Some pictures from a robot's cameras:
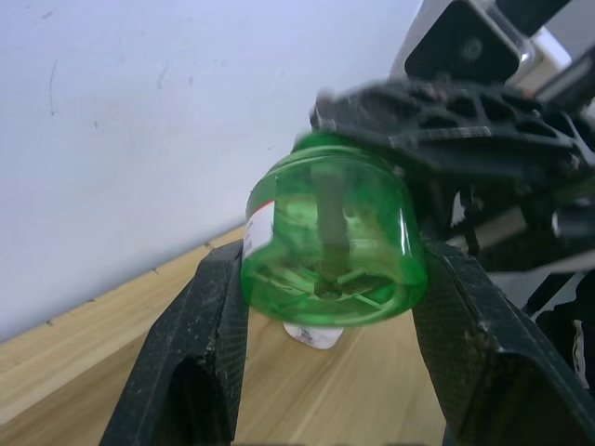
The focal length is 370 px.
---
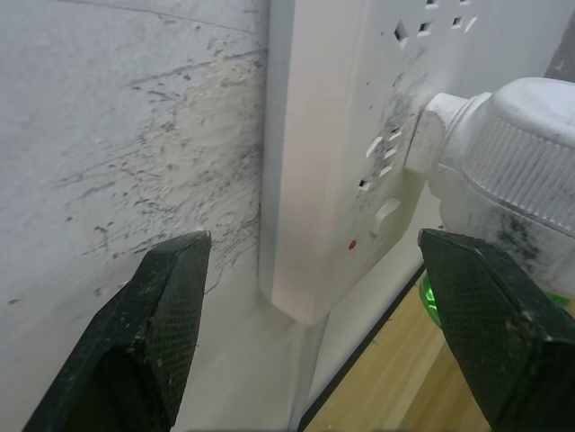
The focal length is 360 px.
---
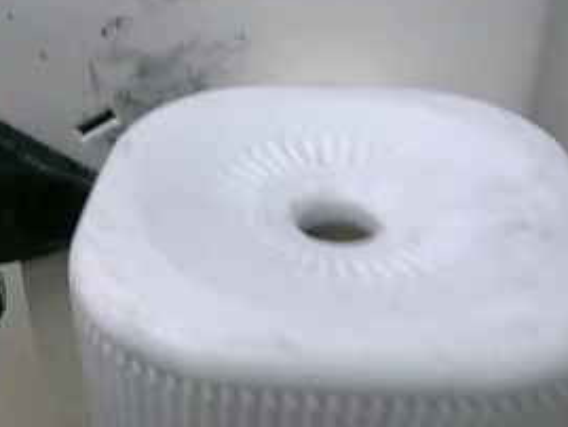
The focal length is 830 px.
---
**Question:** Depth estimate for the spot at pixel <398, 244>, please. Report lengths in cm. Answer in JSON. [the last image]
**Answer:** {"result_cm": 8.2}

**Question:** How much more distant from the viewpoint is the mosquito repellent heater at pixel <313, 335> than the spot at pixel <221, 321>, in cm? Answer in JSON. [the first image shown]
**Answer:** {"result_cm": 25.7}

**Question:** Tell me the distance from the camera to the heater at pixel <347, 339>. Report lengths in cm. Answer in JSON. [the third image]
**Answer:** {"result_cm": 7.2}

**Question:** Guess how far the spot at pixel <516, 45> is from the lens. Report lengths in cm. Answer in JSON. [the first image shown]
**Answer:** {"result_cm": 11.4}

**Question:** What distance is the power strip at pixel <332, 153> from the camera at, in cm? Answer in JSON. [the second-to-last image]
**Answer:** {"result_cm": 9.6}

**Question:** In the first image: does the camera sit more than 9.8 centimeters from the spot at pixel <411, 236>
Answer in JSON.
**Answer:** {"result": false}

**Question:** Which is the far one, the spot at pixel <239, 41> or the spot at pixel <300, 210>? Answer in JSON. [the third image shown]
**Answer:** {"result": "spot at pixel <239, 41>"}

